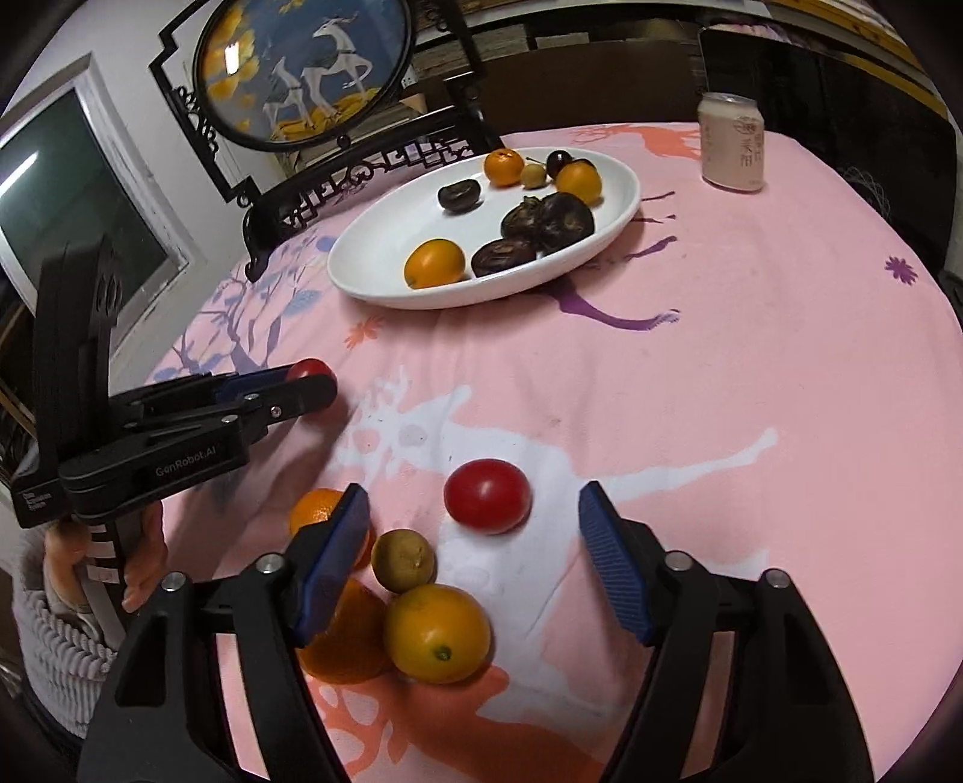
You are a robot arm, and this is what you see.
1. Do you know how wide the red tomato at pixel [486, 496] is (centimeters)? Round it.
3 centimeters.
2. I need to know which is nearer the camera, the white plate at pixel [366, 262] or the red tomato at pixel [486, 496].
The red tomato.
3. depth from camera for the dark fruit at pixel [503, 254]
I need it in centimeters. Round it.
21 centimeters.
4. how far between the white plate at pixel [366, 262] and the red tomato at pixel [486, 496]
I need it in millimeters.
242 millimeters.
